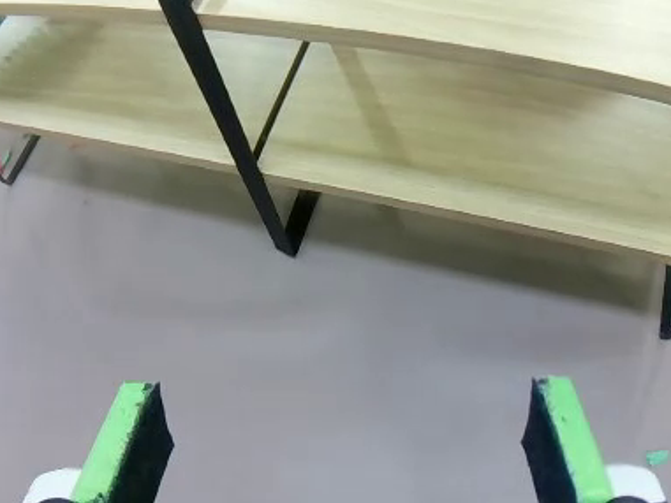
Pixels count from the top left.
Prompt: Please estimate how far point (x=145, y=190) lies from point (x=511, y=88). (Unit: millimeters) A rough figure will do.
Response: Around 437 mm.

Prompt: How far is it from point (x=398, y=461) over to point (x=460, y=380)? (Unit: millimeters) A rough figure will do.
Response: I'd say 96 mm.

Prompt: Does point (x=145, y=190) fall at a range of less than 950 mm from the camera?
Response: Yes

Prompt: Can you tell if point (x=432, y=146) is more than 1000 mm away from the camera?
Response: No

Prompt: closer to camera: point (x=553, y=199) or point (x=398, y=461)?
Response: Going with point (x=553, y=199).

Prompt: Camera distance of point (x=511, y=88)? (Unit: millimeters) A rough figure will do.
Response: I'd estimate 529 mm.

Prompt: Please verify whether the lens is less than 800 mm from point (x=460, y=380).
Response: Yes

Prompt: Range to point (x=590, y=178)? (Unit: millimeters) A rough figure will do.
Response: Somewhere near 481 mm.

